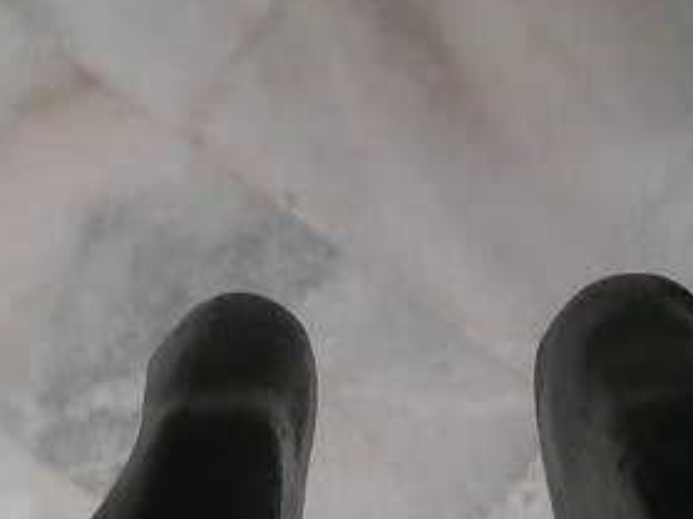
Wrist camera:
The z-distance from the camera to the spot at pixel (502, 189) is 23.6 inches.
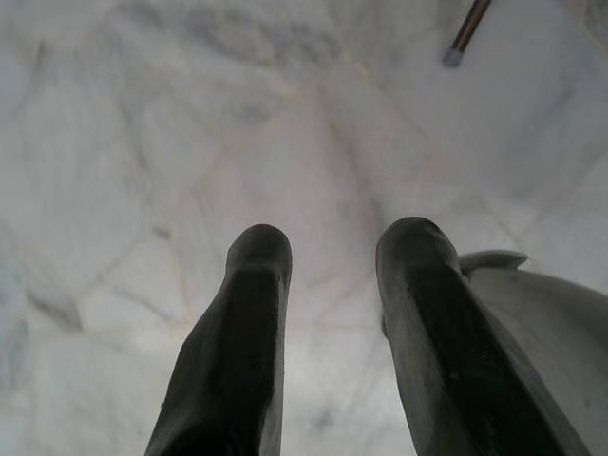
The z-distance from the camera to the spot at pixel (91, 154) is 24.3 inches.
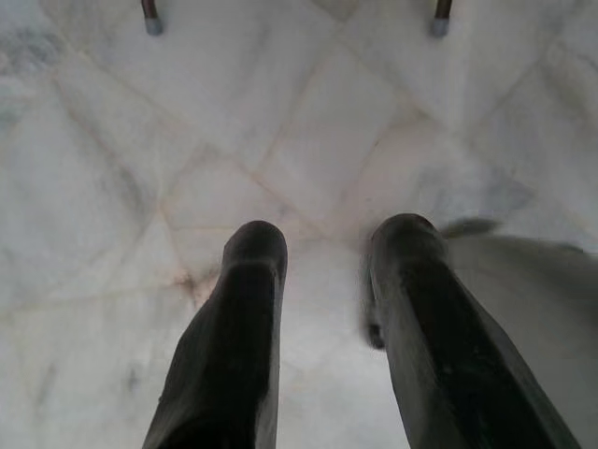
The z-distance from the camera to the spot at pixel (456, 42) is 21.7 inches.
